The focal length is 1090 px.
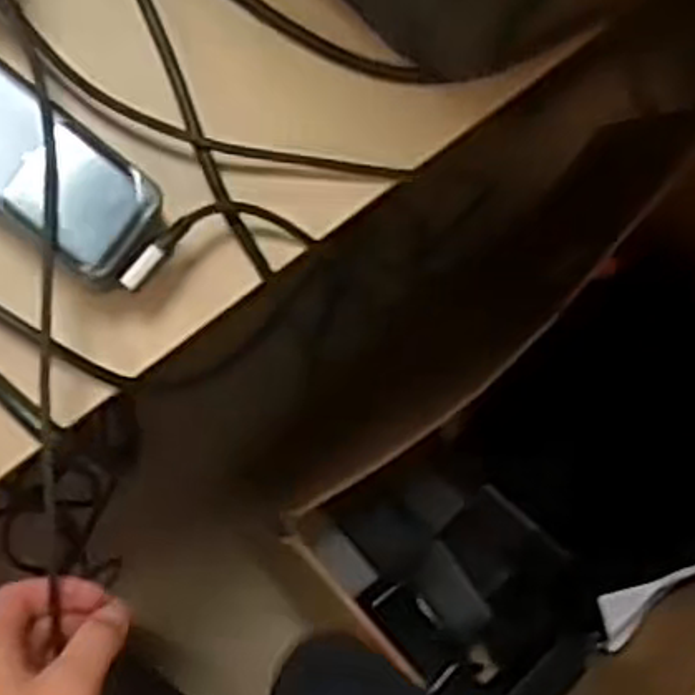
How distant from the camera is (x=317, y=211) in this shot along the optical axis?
0.545m

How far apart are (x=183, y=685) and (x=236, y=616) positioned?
102 mm

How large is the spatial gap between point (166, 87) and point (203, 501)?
596 millimetres

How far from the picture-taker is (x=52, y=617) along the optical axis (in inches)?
19.60

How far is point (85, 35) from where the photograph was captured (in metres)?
0.527

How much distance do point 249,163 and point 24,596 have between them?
234mm

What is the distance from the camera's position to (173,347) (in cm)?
53.9

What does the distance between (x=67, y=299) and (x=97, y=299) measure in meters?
0.015

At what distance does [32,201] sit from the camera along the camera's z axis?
18.57 inches

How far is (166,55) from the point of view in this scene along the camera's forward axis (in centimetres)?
53.6

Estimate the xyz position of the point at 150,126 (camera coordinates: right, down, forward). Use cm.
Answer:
(-9.6, -10.5, 53.0)

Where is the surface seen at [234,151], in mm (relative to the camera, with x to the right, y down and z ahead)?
(-56, -93, 538)

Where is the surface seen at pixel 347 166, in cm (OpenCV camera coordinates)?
(-0.2, -8.7, 55.1)

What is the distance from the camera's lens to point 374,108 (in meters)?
0.554

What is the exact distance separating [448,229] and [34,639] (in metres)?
0.647

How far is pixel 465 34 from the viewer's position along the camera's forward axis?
556mm

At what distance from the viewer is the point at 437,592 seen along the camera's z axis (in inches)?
46.14

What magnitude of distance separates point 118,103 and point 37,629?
9.98 inches
